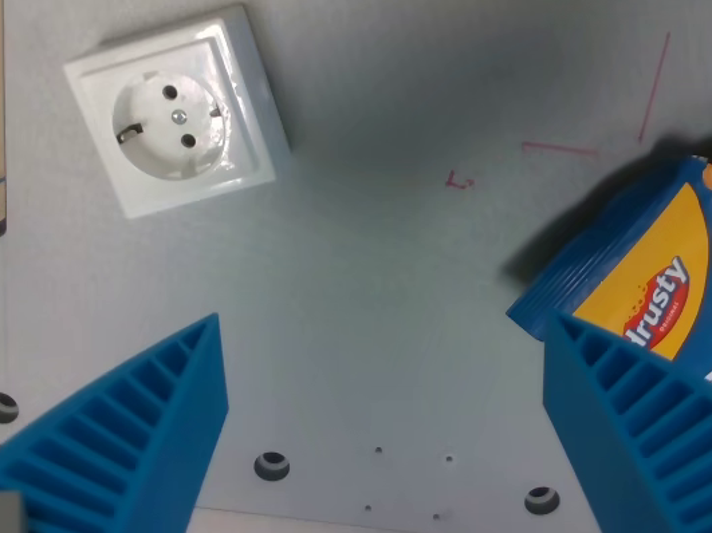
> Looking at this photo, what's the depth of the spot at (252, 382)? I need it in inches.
approximately 15.6 inches
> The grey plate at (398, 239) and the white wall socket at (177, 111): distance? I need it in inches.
approximately 4.4 inches
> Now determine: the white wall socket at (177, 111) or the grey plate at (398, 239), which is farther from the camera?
the grey plate
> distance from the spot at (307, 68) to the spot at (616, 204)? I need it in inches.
approximately 5.5 inches
